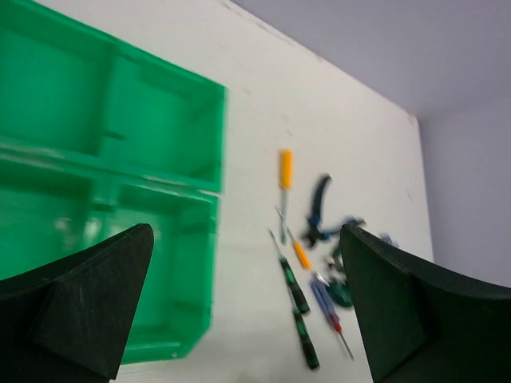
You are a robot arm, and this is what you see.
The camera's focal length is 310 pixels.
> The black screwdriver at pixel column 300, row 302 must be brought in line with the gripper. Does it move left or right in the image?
left
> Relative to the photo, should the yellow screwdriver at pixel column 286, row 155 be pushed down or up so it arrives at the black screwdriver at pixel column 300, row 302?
down
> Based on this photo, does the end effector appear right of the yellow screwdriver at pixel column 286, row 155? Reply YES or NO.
NO
